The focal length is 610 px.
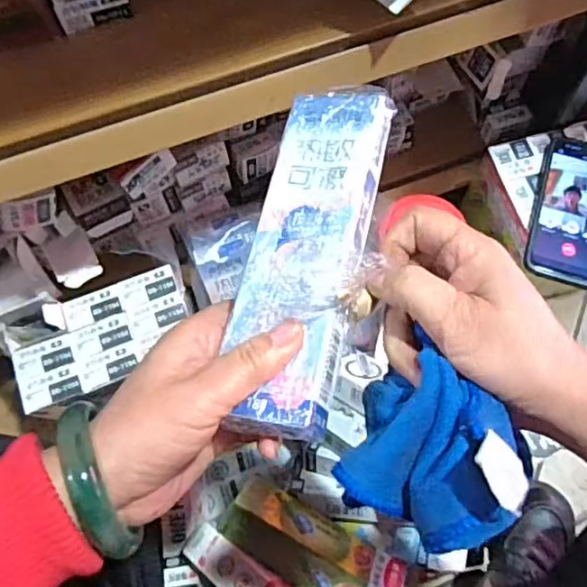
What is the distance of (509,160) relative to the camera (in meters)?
0.651

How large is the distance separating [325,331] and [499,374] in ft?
0.269

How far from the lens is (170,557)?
64.6 centimetres

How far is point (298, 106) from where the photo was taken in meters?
0.363

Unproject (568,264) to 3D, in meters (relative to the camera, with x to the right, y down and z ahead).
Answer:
(0.273, -0.031, 0.599)

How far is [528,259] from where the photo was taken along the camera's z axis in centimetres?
61.4

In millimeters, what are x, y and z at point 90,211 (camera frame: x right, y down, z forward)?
(-183, -77, 556)

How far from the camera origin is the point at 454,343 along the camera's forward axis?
0.924 feet

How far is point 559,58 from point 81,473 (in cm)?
59.4

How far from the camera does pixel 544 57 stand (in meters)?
0.641

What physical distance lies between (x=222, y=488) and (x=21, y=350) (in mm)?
273

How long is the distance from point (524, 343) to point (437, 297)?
0.043 m

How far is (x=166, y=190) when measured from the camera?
0.621 meters

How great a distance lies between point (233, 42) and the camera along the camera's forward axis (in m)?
0.498

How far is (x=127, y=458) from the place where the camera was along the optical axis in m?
0.277

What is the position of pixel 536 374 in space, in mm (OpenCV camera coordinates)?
(110, 35, 277)
